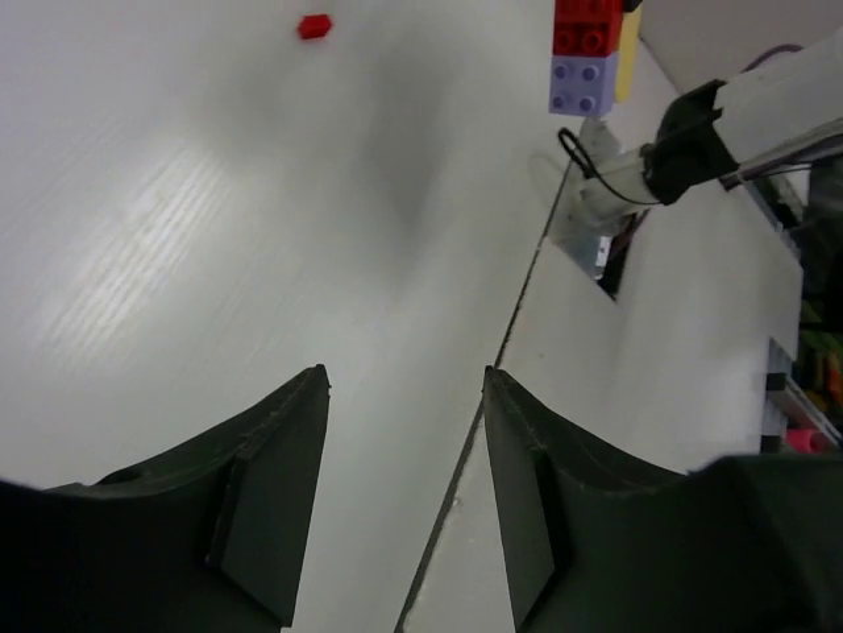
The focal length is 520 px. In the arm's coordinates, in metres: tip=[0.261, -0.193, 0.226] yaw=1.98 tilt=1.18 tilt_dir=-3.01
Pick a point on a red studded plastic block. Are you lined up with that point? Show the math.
Red studded plastic block: at (586, 25)
Where the gripper would land, going straight down: (228, 412)
Offset right in the picture ≈ 0.112 m
Offset up in the picture ≈ 0.183 m
Picture right, in the arm's axes = (cos(yaw), sin(yaw)) = (cos(1.98), sin(1.98)) = (-0.398, 0.917)
Picture up, in the arm's axes = (-sin(yaw), cos(yaw)) = (-0.917, -0.398)
Move = offset right * picture right + offset up * picture up = 0.112 * (-0.398, 0.917) + 0.183 * (-0.917, -0.398) = (-0.212, 0.030) m
Target = tip + move = (0.261, -0.193) + (-0.212, 0.030) = (0.049, -0.163) m
Length of the move = sqrt((-0.212)^2 + 0.030^2) = 0.214 m
Lined up (within 0.02 m)? 0.214 >= 0.02, so no
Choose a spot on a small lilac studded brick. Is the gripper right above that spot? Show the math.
Small lilac studded brick: at (581, 79)
Where the gripper would land, going straight down: (228, 412)
Offset right in the picture ≈ 0.121 m
Offset up in the picture ≈ 0.164 m
Picture right, in the arm's axes = (cos(yaw), sin(yaw)) = (cos(1.98), sin(1.98)) = (-0.398, 0.917)
Picture up, in the arm's axes = (-sin(yaw), cos(yaw)) = (-0.917, -0.398)
Move = offset right * picture right + offset up * picture up = 0.121 * (-0.398, 0.917) + 0.164 * (-0.917, -0.398) = (-0.199, 0.046) m
Target = tip + move = (0.261, -0.193) + (-0.199, 0.046) = (0.062, -0.147) m
Length of the move = sqrt((-0.199)^2 + 0.046^2) = 0.204 m
Lined up (within 0.02 m)? 0.204 >= 0.02, so no
